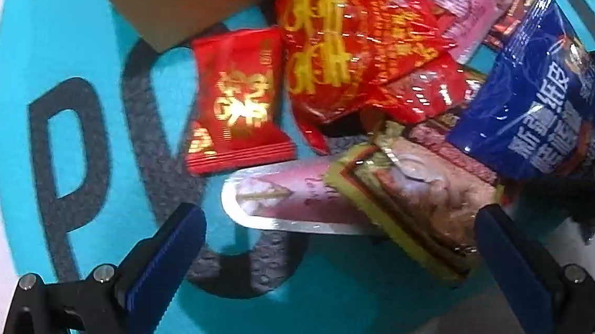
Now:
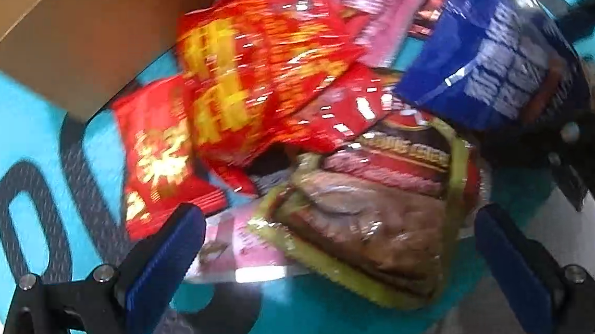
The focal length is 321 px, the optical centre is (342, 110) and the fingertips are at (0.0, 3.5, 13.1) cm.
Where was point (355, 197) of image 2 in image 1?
[428, 169]
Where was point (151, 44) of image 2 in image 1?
out of view
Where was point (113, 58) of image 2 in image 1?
out of view
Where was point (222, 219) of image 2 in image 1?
[288, 168]
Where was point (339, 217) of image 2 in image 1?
[414, 182]
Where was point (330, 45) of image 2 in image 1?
[423, 33]
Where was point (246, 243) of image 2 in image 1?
[312, 194]
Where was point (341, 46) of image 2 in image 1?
[432, 35]
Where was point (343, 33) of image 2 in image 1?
[434, 26]
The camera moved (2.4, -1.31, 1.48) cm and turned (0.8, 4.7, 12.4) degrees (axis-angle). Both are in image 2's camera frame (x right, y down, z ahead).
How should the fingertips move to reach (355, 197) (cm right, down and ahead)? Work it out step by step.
Same point in image 1: (428, 169)
Lens distortion: too large to triangulate
Depth ≈ 12.2 cm
Right of the camera = (x - centre x) × depth / focal length = (355 - 342) × 12.2 / 321 = 0.5 cm
Down from the camera = (y - centre y) × depth / focal length = (197 - 110) × 12.2 / 321 = 3.3 cm
From the fingertips = (right, down, depth) - fingertips = (0.5, 3.3, 12.2) - (0.0, 3.5, 13.1) = (0.5, -0.2, -0.9) cm
If I closed now, would that point be between the fingertips? yes
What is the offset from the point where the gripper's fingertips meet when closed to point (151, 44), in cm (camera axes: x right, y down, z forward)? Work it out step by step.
Same point in image 1: out of view, so can't triangulate
Depth ≈ 14.8 cm
Right of the camera ≈ -10.3 cm
Down from the camera ≈ -3.5 cm
From the fingertips = (right, down, depth) - fingertips = (-10.3, -3.5, 14.8) - (0.0, 3.5, 13.1) = (-10.3, -7.0, 1.7) cm
If I closed now, would that point be between the fingertips? no
